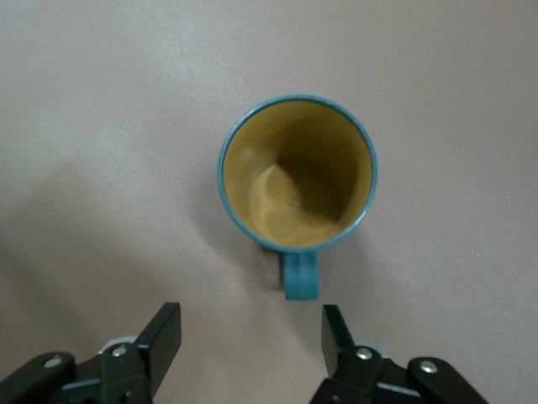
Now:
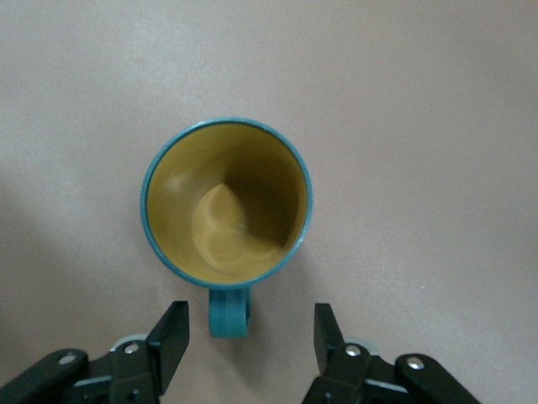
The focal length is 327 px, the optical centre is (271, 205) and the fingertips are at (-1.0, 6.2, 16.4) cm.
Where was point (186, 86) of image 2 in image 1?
[234, 74]
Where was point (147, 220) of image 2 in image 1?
[225, 193]
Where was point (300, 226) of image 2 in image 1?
[363, 199]
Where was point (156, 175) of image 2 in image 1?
[229, 152]
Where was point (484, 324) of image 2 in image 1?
out of view
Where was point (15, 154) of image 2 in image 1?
[84, 147]
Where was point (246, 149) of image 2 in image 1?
[304, 126]
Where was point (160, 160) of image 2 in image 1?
[232, 137]
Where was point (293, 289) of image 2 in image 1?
[349, 261]
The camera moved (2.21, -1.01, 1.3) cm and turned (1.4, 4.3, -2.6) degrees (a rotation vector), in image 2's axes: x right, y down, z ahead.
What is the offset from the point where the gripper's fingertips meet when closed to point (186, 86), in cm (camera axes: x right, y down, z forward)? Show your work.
Same point in image 1: (234, 74)
Lens distortion: small
Corrected for the turn = (234, 74) rotated by (-1.4, -4.3, 2.6) degrees = (215, 80)
Parallax in x = 215 − 186 = 29 px
Pixels from centre = 215 − 271 = -56 px
Depth = (focal length × move right − pixels from centre × move ahead) ÷ parallax = (327 × 2.21 − (-56) × 1.3) ÷ 29 = (722.67 − (-72.8)) ÷ 29 = 795.47 ÷ 29 = 27.4 cm
Right of the camera ≈ -7.2 cm
Down from the camera ≈ -10.1 cm
From the fingertips = (right, down, depth) − fingertips = (-7.2, -10.1, 27.4) − (-1.0, 6.2, 16.4) = (-6.2, -16.3, 11.0) cm
Between the fingers? no
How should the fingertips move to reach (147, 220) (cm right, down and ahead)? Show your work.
Same point in image 1: (225, 193)
Lens distortion: small
Corrected for the turn = (225, 193) rotated by (-1.4, -4.3, 2.6) degrees = (200, 198)
Parallax in x = 200 − 147 = 53 px
Pixels from centre = 200 − 271 = -71 px
Depth = (focal length × move right − pixels from centre × move ahead) ÷ parallax = (327 × 2.21 − (-71) × 1.3) ÷ 53 = (722.67 − (-92.3)) ÷ 53 = 814.97 ÷ 53 = 15.4 cm
Right of the camera = (x − centre x) × depth ÷ focal length = (147 − 271) × 15.4 ÷ 327 = -5.8 cm
Down from the camera = (y − centre y) × depth ÷ focal length = (220 − 205) × 15.4 ÷ 327 = 0.7 cm
From the fingertips = (right, down, depth) − fingertips = (-5.8, 0.7, 15.4) − (-1.0, 6.2, 16.4) = (-4.8, -5.5, -1.0) cm
Between the fingers? no
